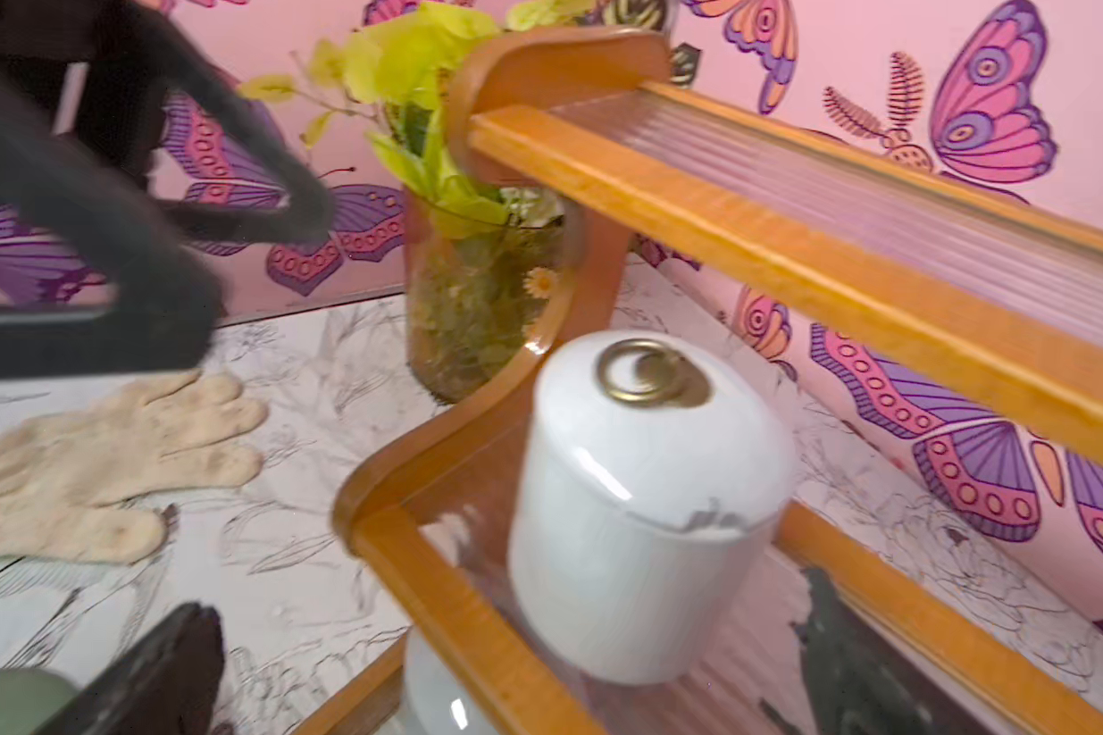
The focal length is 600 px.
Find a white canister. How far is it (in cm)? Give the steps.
Position in the image: (660, 454)
Opposite edges: (622, 682), (680, 340)
Size in the image = sqrt((680 - 622)**2 + (682 - 340)**2) = 347 px
Actual size ~ 9.6 cm
Distance from the camera = focal length * actual size / size in the image = 600 * 9.6 / 347 = 16.6 cm
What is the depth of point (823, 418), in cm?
54.5
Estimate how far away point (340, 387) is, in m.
0.50
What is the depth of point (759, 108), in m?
0.60
